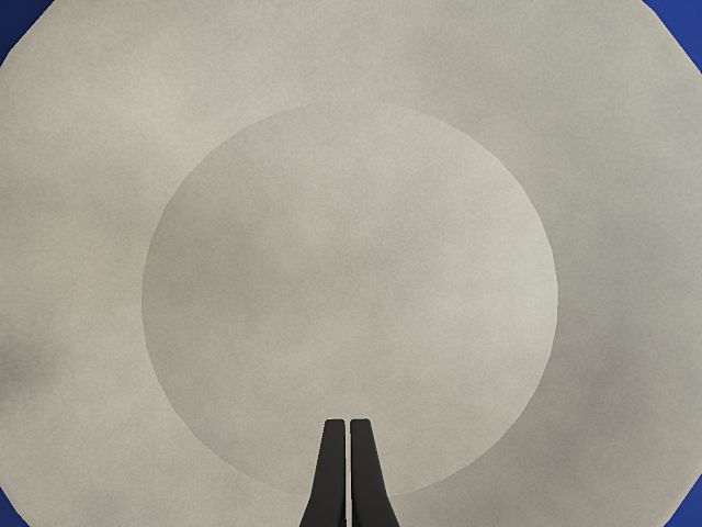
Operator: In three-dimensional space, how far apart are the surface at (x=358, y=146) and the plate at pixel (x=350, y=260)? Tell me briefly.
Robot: About 3.4 centimetres.
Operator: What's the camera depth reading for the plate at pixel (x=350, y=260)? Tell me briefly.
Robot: 16.9 centimetres or so.
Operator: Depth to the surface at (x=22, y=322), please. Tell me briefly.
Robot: 16.0 centimetres or so.
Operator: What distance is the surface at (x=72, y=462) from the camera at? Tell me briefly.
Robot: Looks like 16.9 centimetres.
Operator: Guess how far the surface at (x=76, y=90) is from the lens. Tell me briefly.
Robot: Its depth is about 14.5 centimetres.
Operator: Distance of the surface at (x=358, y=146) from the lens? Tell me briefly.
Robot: The depth is 16.2 centimetres.
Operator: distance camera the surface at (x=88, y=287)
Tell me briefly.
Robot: 16.5 centimetres, roughly.
